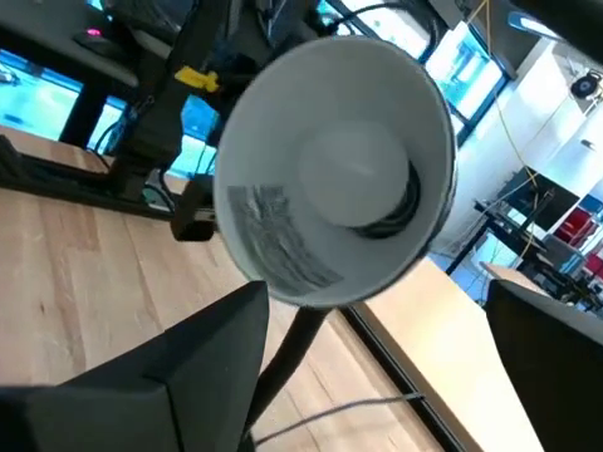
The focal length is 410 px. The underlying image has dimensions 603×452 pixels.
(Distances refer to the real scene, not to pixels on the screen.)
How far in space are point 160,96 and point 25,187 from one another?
0.218 metres

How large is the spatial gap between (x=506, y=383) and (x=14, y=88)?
3.245 m

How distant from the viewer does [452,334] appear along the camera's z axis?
104.7cm

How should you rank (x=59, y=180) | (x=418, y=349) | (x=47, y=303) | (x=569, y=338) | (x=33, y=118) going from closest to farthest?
(x=569, y=338)
(x=47, y=303)
(x=59, y=180)
(x=418, y=349)
(x=33, y=118)

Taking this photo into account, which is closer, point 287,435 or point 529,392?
point 529,392

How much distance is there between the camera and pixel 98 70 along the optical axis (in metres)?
0.864

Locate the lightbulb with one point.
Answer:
(347, 161)

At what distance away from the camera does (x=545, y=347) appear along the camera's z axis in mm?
75

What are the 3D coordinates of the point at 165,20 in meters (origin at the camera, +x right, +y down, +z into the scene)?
(-0.327, -0.498, 1.018)

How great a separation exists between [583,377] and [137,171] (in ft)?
2.224

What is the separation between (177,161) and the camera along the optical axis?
3.688 feet

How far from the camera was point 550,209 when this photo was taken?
3140 mm

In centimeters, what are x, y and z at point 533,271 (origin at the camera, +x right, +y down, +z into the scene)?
(196.8, 39.0, 325.1)

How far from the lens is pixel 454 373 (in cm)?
84.7

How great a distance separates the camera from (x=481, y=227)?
11.564 feet

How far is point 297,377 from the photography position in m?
0.558

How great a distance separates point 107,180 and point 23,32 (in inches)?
14.48

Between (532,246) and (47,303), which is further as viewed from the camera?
(532,246)
